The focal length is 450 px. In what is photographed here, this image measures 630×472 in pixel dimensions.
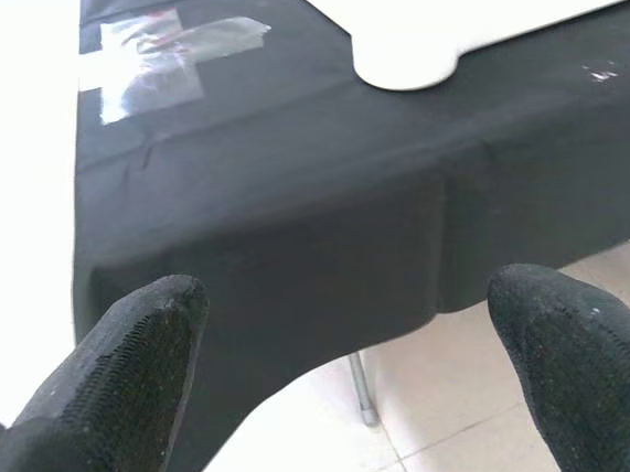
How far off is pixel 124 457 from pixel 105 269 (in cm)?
22.9

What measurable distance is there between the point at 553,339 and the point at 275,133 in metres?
0.27

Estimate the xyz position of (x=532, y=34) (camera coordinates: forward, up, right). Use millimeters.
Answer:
(369, 167, 181)

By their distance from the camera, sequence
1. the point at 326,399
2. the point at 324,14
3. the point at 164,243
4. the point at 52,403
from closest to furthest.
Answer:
the point at 52,403, the point at 164,243, the point at 324,14, the point at 326,399

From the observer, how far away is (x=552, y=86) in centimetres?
32.0

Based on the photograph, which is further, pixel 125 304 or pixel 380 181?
pixel 380 181

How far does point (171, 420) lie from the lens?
0.08 m

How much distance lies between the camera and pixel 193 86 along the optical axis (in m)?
0.39

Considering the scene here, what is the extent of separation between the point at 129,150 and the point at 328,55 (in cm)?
18.6

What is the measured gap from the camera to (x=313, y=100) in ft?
1.14

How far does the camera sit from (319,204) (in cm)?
28.7

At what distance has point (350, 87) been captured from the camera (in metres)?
0.35

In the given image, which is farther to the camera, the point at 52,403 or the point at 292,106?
the point at 292,106

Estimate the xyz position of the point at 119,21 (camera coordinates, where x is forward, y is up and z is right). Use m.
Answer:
(0.507, 0.243, -0.221)

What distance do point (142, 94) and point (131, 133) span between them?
61mm

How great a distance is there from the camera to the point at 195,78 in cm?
39.6

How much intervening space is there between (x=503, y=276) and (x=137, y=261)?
0.755 feet

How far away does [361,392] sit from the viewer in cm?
89.8

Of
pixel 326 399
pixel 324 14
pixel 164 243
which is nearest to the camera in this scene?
pixel 164 243

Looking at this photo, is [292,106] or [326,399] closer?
[292,106]

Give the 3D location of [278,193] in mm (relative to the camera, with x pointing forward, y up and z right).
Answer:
(287, 27, -23)

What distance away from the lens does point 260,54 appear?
411mm

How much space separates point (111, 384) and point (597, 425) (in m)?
0.07
